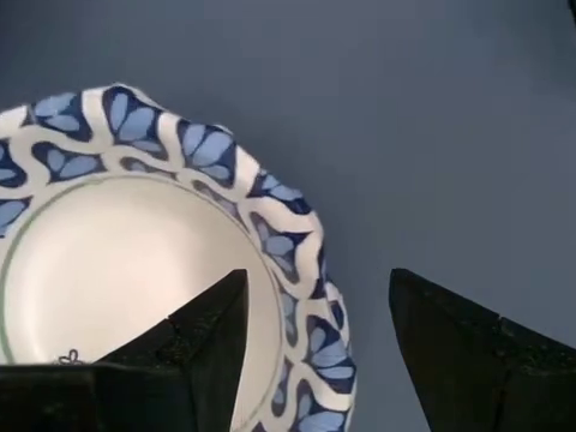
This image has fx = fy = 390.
The spot at (361, 334): how much farther than the spot at (534, 342) (cm)? Tell me briefly. 14.4 centimetres.
The spot at (363, 402): how much farther than the spot at (259, 301) (cm)? Tell me briefly. 3.3 centimetres.
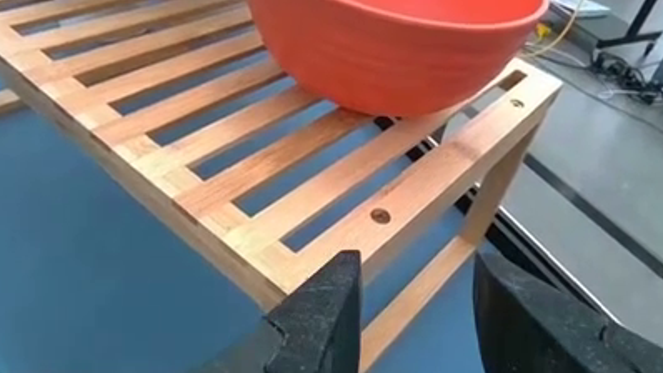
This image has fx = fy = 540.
The spot at (460, 280): how much farther than the spot at (179, 348) (cm)? Tell me briefly. 8.7 centimetres.
The spot at (578, 242): how much farther than the spot at (9, 5) (cm)? Tell me briefly. 154.6 centimetres.
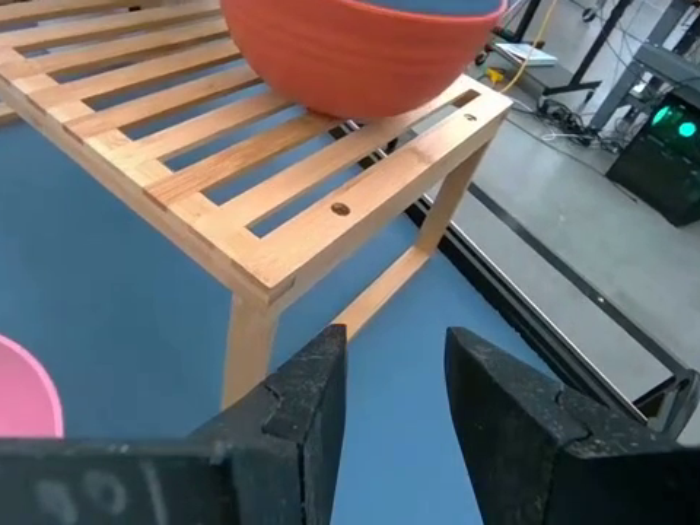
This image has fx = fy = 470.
The spot at (518, 88): how much farther than the spot at (290, 258) (cm)? Tell me briefly. 291.8 centimetres.
The spot at (457, 158): how much farther than the spot at (266, 385) (cm)? Tell me briefly. 21.8 centimetres.
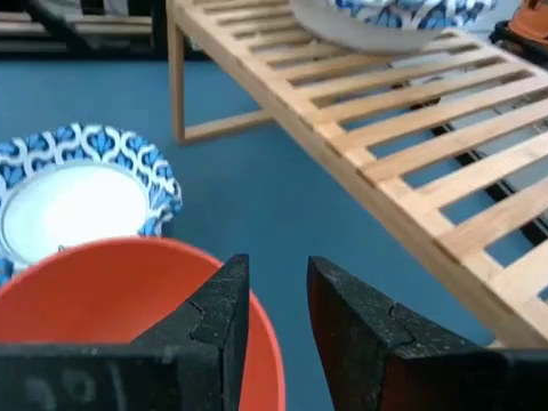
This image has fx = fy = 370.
The spot at (9, 77): how much farther than the spot at (277, 238) (cm)? Tell me briefly. 12.4 centimetres.
